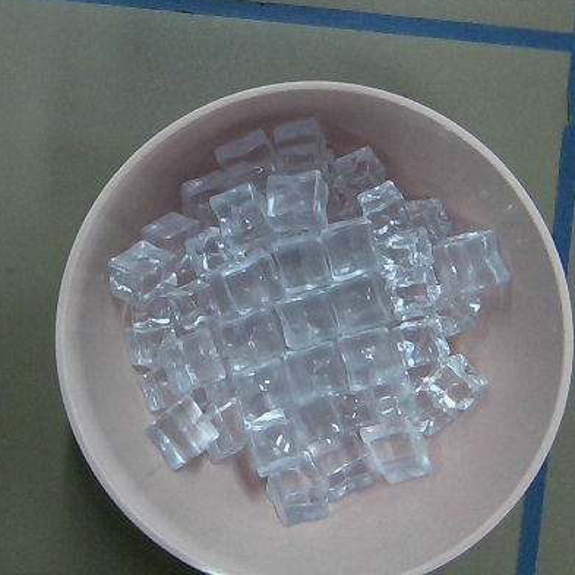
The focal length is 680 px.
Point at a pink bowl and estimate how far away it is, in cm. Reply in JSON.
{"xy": [204, 512], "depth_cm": 30.1}
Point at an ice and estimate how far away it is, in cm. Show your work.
Position in the image: (180, 432)
Endpoints: (158, 448), (205, 416)
Span in pixels = sqrt((205 - 158)^2 + (448 - 416)^2) = 57 px
Actual span ≈ 2.6 cm
Distance = focal length * actual span / span in pixels = 680 * 2.6 / 57 = 31.0 cm
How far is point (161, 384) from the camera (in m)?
0.32
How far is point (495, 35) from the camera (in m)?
0.36
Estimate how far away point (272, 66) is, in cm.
36.5
